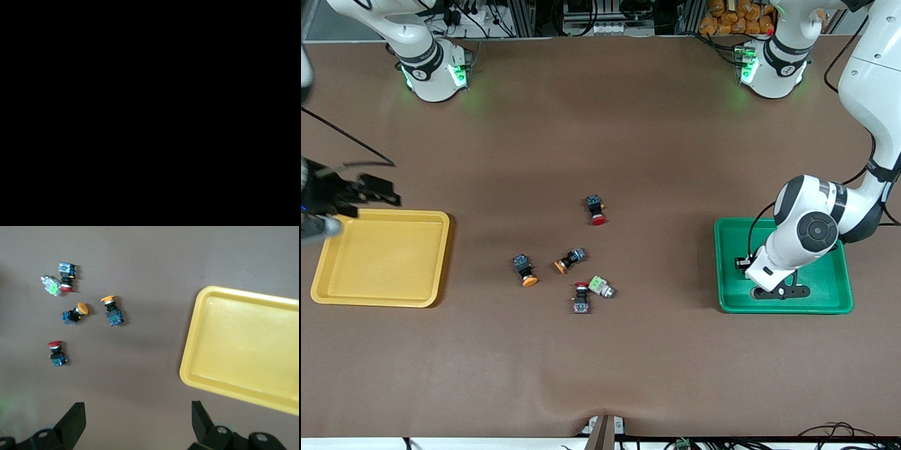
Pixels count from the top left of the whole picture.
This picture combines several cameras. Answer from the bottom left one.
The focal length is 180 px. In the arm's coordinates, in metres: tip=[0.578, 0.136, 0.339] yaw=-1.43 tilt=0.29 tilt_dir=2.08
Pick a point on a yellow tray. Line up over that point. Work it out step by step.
Yellow tray: pixel (196, 366)
Where the gripper would land: (179, 334)
Gap right in the picture ≈ 0.049 m
Gap up in the picture ≈ -0.089 m
Picture right, in the arm's axes = (cos(yaw), sin(yaw)) = (cos(-1.43), sin(-1.43)) = (0.140, -0.990)
Picture up, in the arm's axes = (-sin(yaw), cos(yaw)) = (0.990, 0.140)
Move = gap right × picture right + gap up × picture up = 0.049 × (0.140, -0.990) + (-0.089) × (0.990, 0.140) = (-0.081, -0.061) m
Target = tip + move = (0.578, 0.136) + (-0.081, -0.061) = (0.497, 0.075) m
Length of the move = √((-0.081)² + (-0.061)²) = 0.101 m
Already lined up (within 0.02 m)? 0.101 ≥ 0.02, so no
